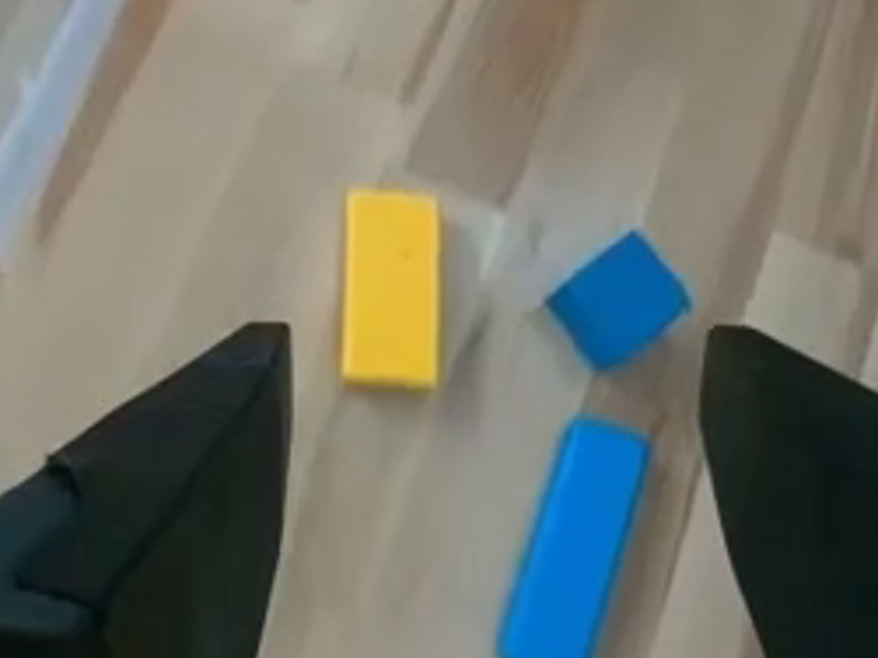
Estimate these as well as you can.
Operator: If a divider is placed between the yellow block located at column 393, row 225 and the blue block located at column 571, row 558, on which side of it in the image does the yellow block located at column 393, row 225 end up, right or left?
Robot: left
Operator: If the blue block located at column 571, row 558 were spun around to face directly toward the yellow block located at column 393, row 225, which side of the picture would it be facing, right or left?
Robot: left
